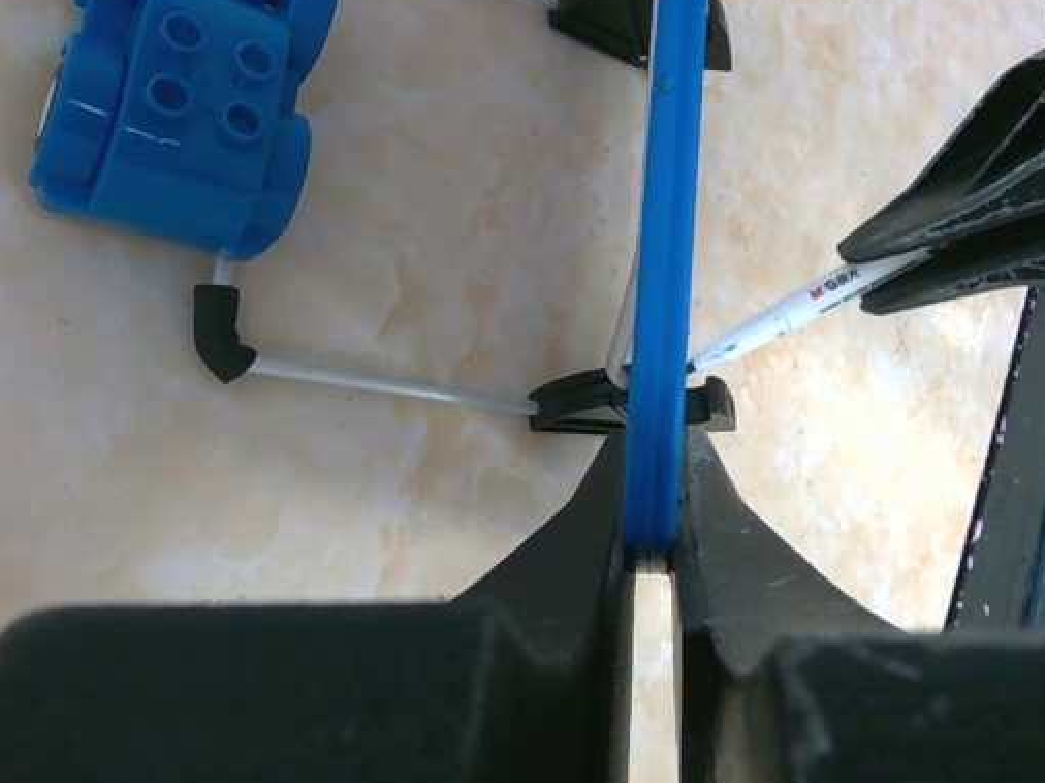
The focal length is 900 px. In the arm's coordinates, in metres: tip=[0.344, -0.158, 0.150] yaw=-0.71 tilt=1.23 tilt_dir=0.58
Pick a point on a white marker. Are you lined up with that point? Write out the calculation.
White marker: pixel (845, 282)
Going straight down, the gripper lands at: (359, 499)
Error right in the picture ≈ 0.100 m
Error up in the picture ≈ 0.061 m
Picture right, in the arm's axes = (cos(yaw), sin(yaw)) = (cos(-0.71), sin(-0.71)) = (0.758, -0.652)
Picture up, in the arm's axes = (-sin(yaw), cos(yaw)) = (0.652, 0.758)
Move = error right × picture right + error up × picture up = 0.100 × (0.758, -0.652) + 0.061 × (0.652, 0.758) = (0.116, -0.019) m
Target = tip + move = (0.344, -0.158) + (0.116, -0.019) = (0.460, -0.177) m
Distance to move = √(0.116² + (-0.019)²) = 0.118 m
Lined up (within 0.02 m)? 0.118 ≥ 0.02, so no
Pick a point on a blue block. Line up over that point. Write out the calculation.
Blue block: pixel (170, 149)
Going straight down, the gripper lands at: (359, 499)
Error right in the picture ≈ -0.065 m
Error up in the picture ≈ 0.073 m
Picture right, in the arm's axes = (cos(yaw), sin(yaw)) = (cos(-0.71), sin(-0.71)) = (0.758, -0.652)
Picture up, in the arm's axes = (-sin(yaw), cos(yaw)) = (0.652, 0.758)
Move = error right × picture right + error up × picture up = -0.065 × (0.758, -0.652) + 0.073 × (0.652, 0.758) = (-0.002, 0.098) m
Target = tip + move = (0.344, -0.158) + (-0.002, 0.098) = (0.342, -0.060) m
Distance to move = √((-0.002)² + 0.098²) = 0.098 m
Lined up to begin with (within 0.02 m)? 0.098 ≥ 0.02, so no
